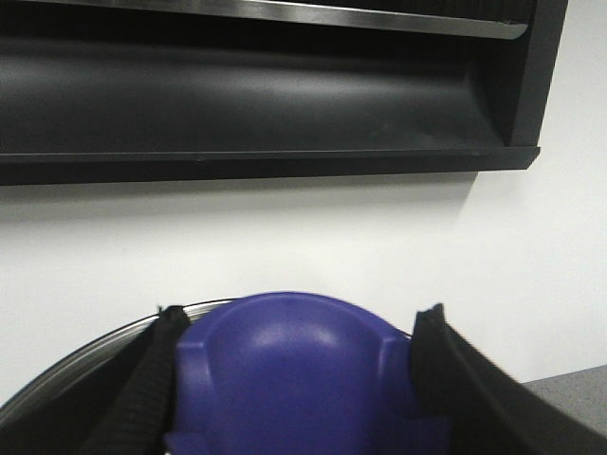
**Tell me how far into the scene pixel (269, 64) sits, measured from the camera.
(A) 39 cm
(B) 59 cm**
(A)

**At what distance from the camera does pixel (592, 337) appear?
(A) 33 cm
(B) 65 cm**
(B)

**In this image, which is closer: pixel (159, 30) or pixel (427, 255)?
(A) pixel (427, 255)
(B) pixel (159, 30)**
(B)

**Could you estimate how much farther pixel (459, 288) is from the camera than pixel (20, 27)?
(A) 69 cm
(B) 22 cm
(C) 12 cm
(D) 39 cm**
(B)

